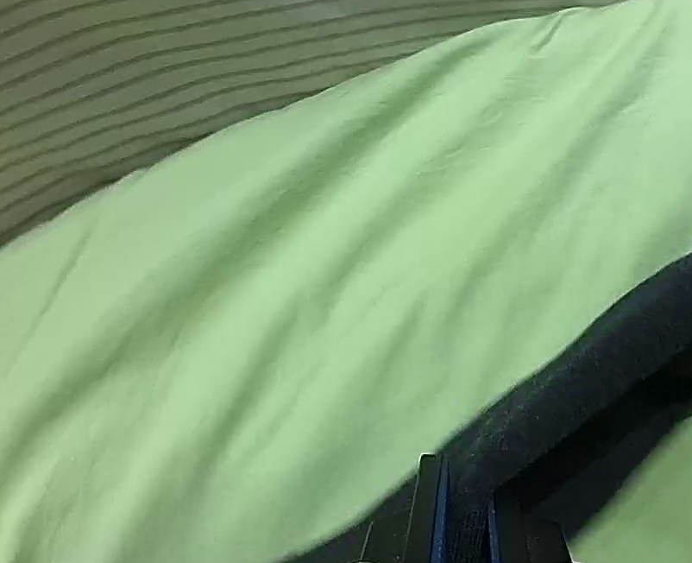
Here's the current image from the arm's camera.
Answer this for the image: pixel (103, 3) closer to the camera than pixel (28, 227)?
yes

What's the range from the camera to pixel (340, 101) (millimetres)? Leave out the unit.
258

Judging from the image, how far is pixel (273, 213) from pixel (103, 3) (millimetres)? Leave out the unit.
118

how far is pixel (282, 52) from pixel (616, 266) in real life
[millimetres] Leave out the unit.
183

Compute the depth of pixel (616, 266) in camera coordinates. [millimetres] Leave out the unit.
224

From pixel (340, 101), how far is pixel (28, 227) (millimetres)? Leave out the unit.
166

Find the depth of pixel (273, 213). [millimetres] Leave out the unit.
233

